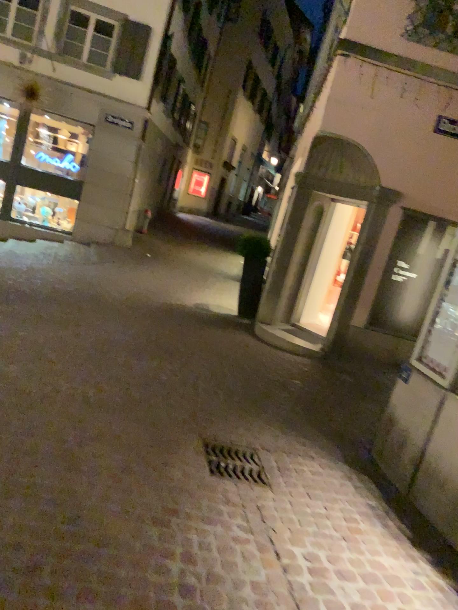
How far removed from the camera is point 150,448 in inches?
120

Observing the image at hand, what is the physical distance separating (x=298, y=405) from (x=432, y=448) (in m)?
1.51

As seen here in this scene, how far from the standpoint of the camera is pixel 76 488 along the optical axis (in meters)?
2.40

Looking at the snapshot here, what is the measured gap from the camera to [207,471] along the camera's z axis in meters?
2.96

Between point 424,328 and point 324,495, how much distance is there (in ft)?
4.61

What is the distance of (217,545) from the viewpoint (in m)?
2.26

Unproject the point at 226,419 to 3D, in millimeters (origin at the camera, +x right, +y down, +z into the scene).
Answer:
(-13, 931, 3900)

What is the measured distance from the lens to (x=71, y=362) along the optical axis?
4.25 metres

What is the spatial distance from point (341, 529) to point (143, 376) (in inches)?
86.1

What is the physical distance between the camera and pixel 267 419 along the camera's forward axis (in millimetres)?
4090

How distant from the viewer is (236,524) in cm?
248

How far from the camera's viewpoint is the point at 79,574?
1.84 meters

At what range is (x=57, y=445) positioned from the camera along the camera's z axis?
2771 millimetres

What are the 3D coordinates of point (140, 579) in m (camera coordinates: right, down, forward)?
(-0.33, 1.05, 1.90)

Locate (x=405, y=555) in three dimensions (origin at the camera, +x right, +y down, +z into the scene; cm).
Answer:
(90, 131, 259)

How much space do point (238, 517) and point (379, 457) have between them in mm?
1565
